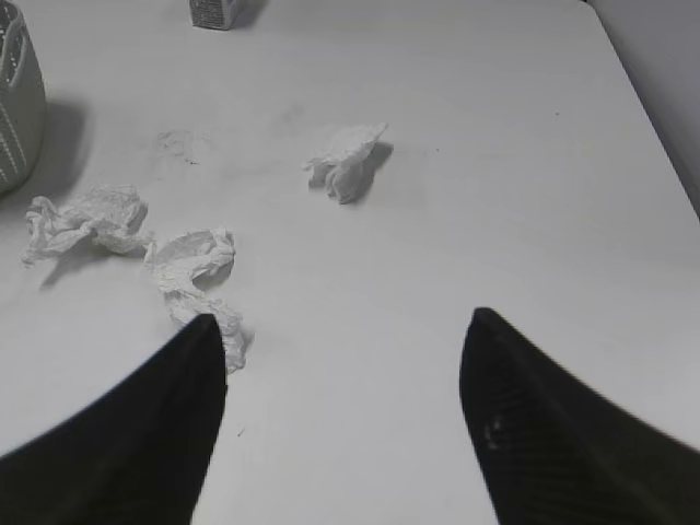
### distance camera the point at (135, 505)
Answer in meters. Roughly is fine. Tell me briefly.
The range from the camera to the point at (135, 505) is 0.07 meters.

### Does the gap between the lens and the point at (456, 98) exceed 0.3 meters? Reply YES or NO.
YES

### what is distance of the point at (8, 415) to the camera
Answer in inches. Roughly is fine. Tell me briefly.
In this image, the depth of the point at (8, 415) is roughly 12 inches.

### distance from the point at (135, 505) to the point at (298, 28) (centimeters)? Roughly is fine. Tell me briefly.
Measured in 3D, the distance from the point at (135, 505) to the point at (298, 28) is 62 centimeters.

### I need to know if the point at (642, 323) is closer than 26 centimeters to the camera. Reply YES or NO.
NO

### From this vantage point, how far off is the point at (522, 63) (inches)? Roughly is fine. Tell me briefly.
The camera is separated from the point at (522, 63) by 22 inches.

